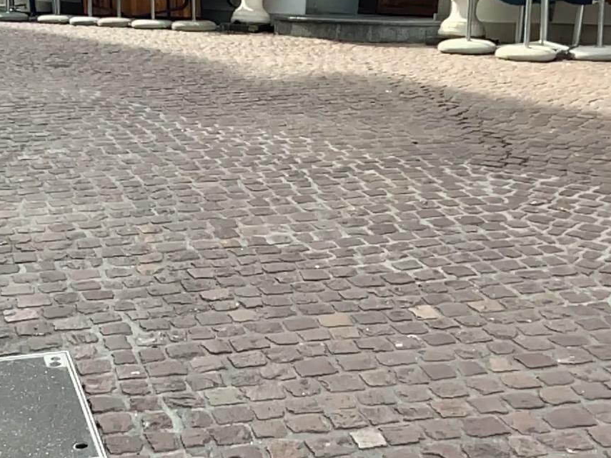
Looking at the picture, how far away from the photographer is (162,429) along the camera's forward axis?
274 centimetres

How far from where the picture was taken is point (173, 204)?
4.65 m

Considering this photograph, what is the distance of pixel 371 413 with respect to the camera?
9.43 ft

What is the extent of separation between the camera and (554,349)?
331 cm

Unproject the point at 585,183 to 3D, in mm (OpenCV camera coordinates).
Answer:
(1222, -199, 5096)

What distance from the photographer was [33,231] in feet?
13.9

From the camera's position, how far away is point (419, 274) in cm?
391

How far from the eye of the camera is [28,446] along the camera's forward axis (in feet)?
8.69

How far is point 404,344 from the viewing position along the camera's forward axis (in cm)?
331

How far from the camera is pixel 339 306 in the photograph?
3.59 m
